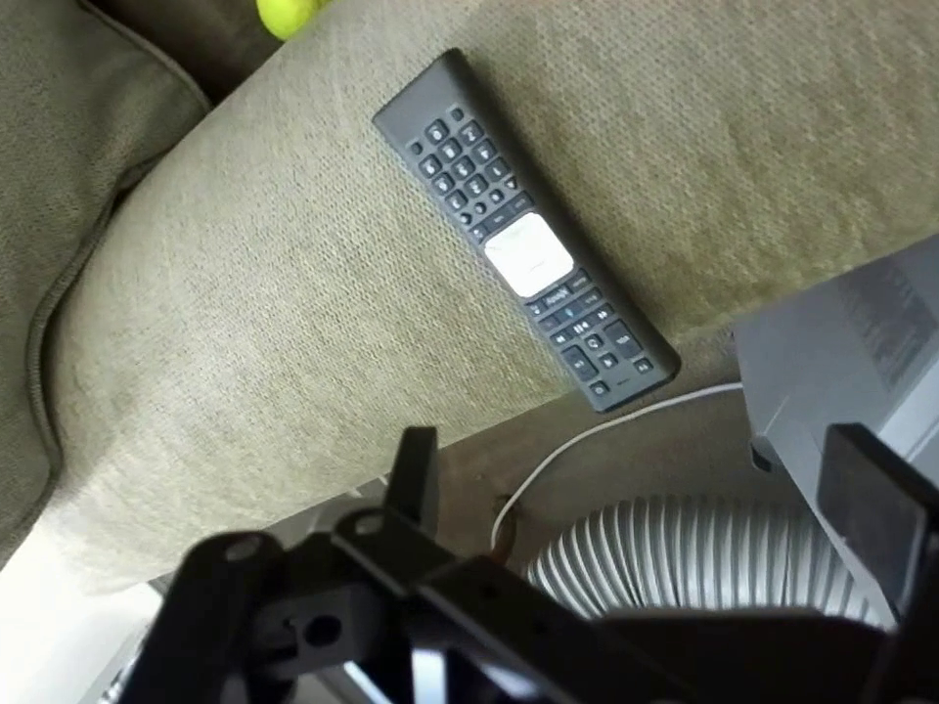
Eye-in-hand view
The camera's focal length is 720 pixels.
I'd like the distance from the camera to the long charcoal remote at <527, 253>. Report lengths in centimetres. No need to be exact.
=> 34 centimetres
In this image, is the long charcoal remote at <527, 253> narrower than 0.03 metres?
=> no
